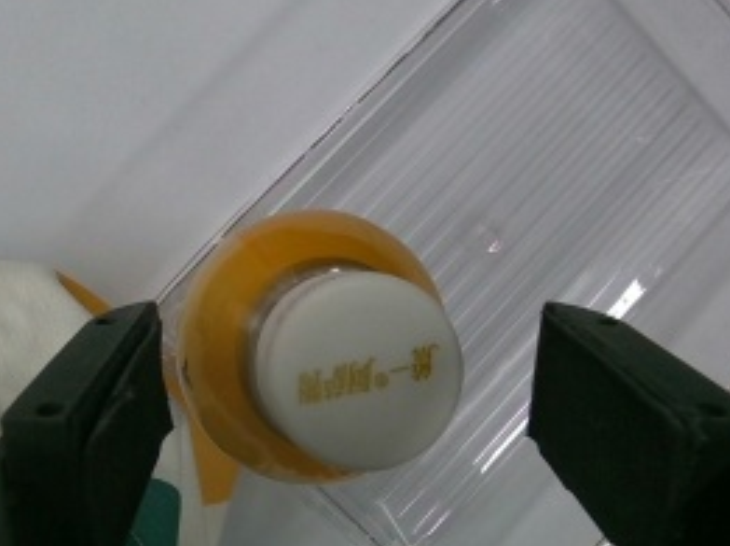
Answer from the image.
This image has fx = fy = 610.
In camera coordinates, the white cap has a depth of 0.087 metres.
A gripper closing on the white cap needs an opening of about 0.030 metres.
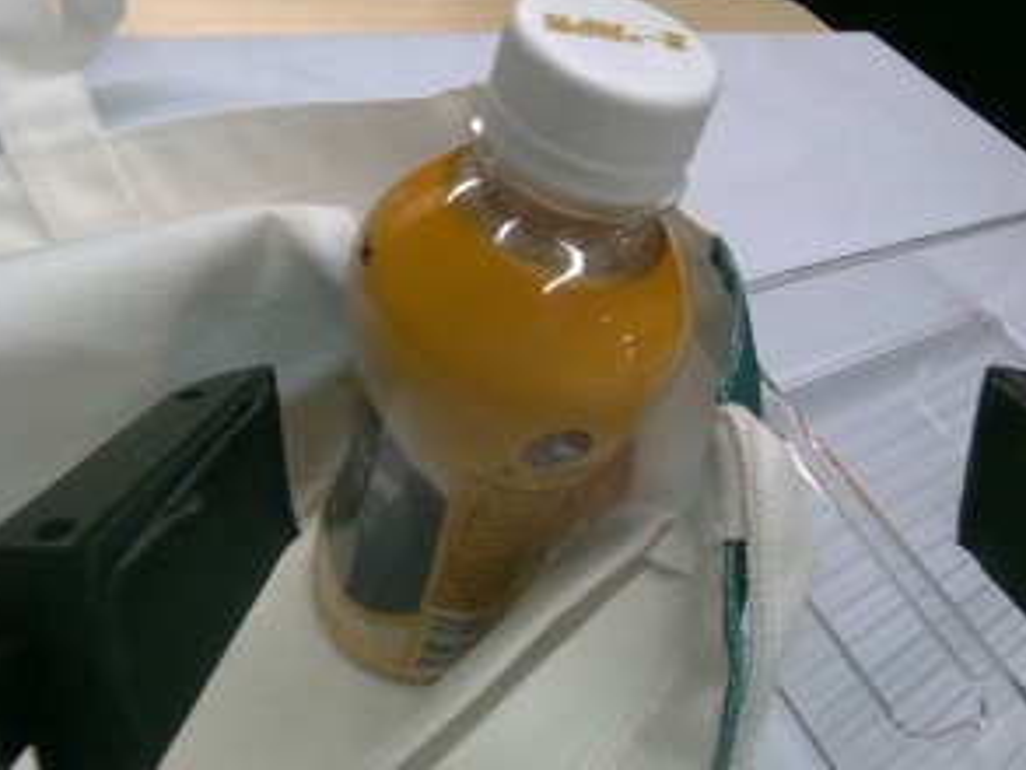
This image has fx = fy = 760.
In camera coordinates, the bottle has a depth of 0.105 metres.
